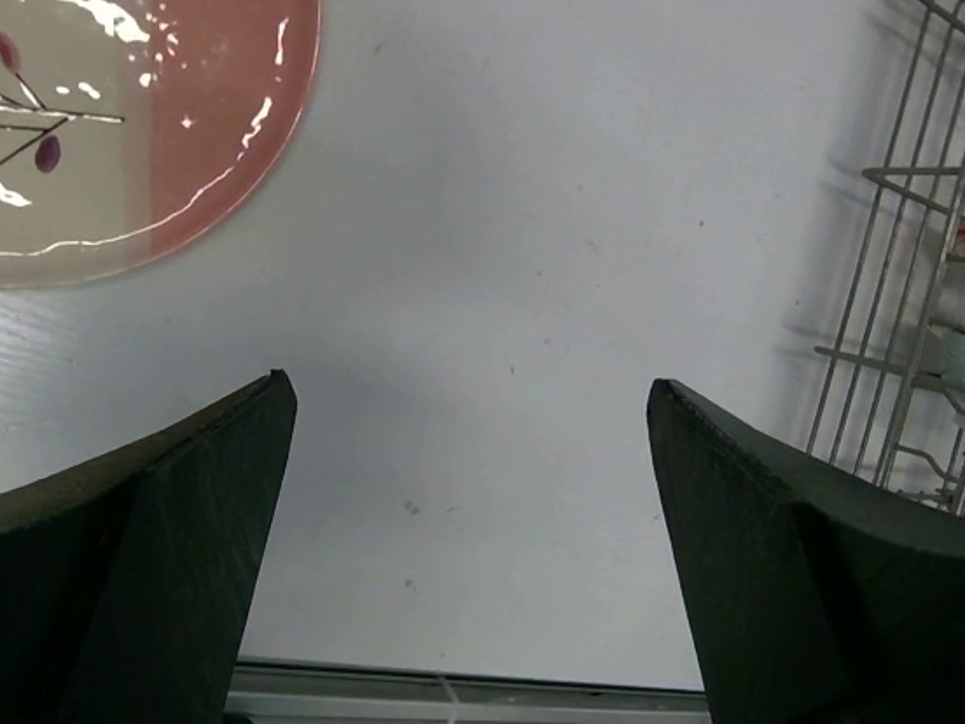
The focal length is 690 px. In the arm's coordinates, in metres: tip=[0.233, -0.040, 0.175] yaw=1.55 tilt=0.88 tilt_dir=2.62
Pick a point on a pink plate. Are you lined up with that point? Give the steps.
Pink plate: at (131, 41)
Going straight down, the gripper lands at: (292, 301)
Gap right in the image ≈ -0.056 m
Gap up in the image ≈ 0.098 m
Image right, in the arm's axes = (cos(yaw), sin(yaw)) = (cos(1.55), sin(1.55)) = (0.021, 1.000)
Image up, in the arm's axes = (-sin(yaw), cos(yaw)) = (-1.000, 0.021)
Move = gap right × image right + gap up × image up = -0.056 × (0.021, 1.000) + 0.098 × (-1.000, 0.021) = (-0.099, -0.054) m
Goal = tip + move = (0.233, -0.040) + (-0.099, -0.054) = (0.134, -0.094) m
Length of the move = √((-0.099)² + (-0.054)²) = 0.113 m
Lined up (within 0.02 m)? 0.113 ≥ 0.02, so no
